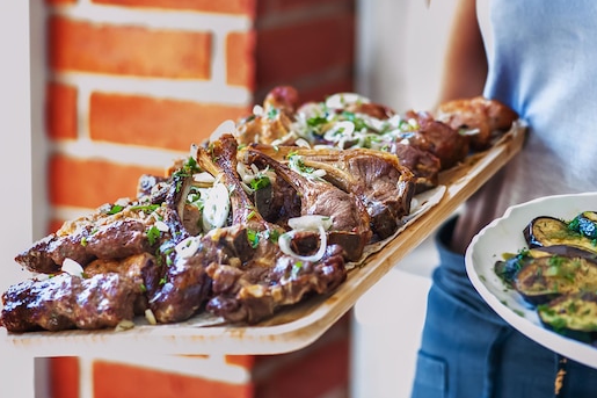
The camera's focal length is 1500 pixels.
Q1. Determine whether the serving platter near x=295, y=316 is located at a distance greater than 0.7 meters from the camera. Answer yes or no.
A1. Yes

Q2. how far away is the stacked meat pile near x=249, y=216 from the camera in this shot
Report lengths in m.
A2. Measured from the camera, the stacked meat pile near x=249, y=216 is 1.120 meters away.

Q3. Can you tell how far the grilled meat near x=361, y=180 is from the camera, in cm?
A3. The grilled meat near x=361, y=180 sits 123.3 centimeters from the camera.

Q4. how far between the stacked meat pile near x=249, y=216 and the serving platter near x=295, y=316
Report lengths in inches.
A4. The Euclidean distance from the stacked meat pile near x=249, y=216 to the serving platter near x=295, y=316 measures 4.2 inches.

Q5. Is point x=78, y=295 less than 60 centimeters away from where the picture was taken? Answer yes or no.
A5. No

